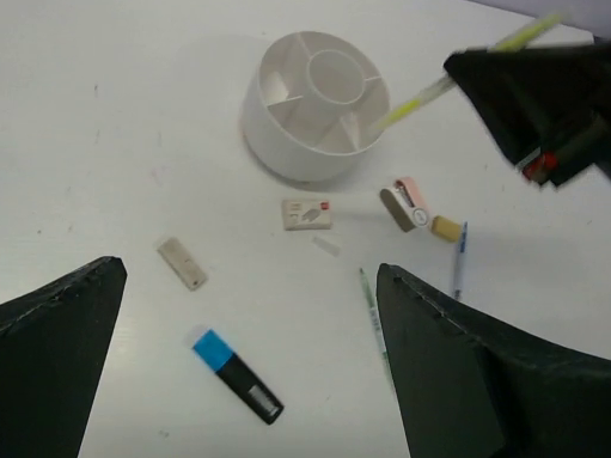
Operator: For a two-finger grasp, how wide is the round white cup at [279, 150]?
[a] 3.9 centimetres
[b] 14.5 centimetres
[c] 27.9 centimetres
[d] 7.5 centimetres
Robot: [b] 14.5 centimetres
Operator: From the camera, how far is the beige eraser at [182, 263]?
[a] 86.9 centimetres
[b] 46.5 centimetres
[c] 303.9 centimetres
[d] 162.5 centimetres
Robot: [b] 46.5 centimetres
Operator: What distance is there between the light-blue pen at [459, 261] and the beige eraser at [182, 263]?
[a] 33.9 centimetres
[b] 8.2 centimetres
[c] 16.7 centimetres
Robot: [a] 33.9 centimetres
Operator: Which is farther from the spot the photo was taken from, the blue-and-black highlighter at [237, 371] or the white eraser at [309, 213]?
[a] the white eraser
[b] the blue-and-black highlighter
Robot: [a] the white eraser
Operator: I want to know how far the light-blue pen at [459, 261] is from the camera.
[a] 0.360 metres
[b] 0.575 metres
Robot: [b] 0.575 metres
